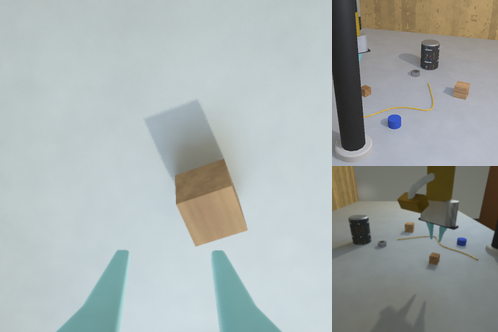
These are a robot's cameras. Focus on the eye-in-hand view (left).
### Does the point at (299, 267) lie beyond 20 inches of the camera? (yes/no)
no

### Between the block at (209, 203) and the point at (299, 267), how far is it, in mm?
93 millimetres

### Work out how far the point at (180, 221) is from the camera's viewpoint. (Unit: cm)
22.8 centimetres

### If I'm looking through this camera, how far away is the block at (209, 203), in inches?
7.5 inches

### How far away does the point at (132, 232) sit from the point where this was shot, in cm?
23.1 centimetres

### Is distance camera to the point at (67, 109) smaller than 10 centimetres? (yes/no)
no

